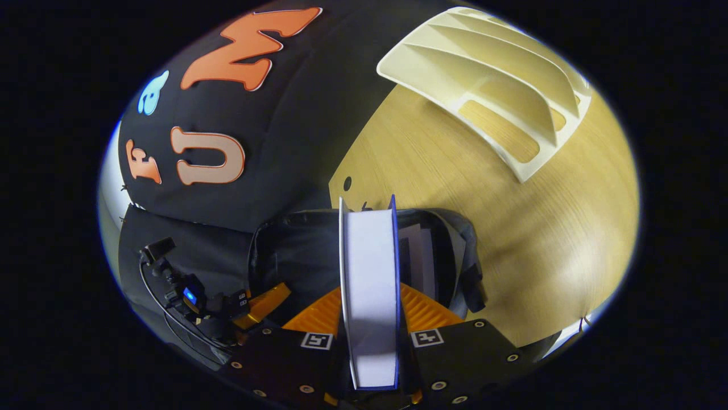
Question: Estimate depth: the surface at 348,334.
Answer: Its depth is about 0.094 meters.

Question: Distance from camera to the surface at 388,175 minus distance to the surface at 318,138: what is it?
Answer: -0.131 meters.

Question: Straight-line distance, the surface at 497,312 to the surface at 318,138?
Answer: I get 0.727 meters.

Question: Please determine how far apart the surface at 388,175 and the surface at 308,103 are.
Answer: I get 0.353 meters.

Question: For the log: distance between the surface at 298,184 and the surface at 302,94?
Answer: Looks like 0.464 meters.

